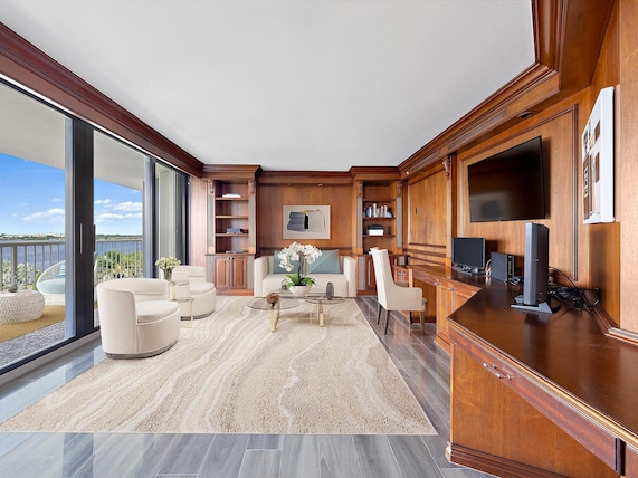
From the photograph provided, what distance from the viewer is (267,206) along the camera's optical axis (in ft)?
20.4

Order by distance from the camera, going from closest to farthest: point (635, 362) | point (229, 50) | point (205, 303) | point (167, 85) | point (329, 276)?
point (635, 362) < point (229, 50) < point (167, 85) < point (205, 303) < point (329, 276)

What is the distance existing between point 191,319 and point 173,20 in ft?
10.2

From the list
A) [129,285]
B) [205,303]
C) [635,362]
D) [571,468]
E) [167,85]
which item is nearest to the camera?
[635,362]

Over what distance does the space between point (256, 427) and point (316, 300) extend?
6.84ft

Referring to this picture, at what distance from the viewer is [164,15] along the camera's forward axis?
170cm

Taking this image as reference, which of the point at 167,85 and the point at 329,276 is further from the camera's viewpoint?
the point at 329,276

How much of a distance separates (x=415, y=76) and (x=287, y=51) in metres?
1.06

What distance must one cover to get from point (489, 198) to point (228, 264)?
4.41 m

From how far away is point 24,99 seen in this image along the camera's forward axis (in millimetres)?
2726

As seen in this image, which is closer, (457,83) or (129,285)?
(457,83)

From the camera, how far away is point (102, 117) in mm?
2789

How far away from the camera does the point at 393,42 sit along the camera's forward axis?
1999 millimetres

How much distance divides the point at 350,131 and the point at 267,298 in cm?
228

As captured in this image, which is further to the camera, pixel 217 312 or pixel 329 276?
pixel 329 276

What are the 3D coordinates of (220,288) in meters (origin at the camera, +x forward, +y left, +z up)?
(5.63, 1.90, -0.95)

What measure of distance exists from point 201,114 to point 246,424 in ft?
9.57

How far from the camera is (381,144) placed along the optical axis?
4.29m

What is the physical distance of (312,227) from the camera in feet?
20.5

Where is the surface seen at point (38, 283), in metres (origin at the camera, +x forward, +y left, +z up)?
(3.62, 3.55, -0.56)

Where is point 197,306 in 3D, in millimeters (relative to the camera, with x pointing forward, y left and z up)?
(4000, 1672, -923)

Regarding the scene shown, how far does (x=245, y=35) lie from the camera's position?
1.89 metres

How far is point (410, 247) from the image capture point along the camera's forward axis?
18.2ft
